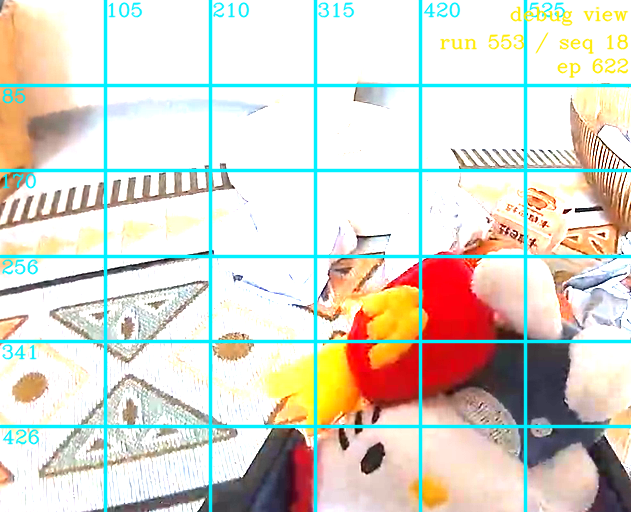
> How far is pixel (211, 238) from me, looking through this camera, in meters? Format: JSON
{"result_m": 0.28}
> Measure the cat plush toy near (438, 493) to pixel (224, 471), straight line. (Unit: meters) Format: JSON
{"result_m": 0.12}
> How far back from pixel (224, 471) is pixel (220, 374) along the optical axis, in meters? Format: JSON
{"result_m": 0.03}
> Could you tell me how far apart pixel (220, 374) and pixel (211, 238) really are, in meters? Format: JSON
{"result_m": 0.09}
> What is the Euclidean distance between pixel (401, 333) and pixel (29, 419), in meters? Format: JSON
{"result_m": 0.18}
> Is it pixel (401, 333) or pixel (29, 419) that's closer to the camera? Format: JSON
{"result": "pixel (401, 333)"}
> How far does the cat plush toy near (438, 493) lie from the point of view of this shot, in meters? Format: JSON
{"result_m": 0.08}
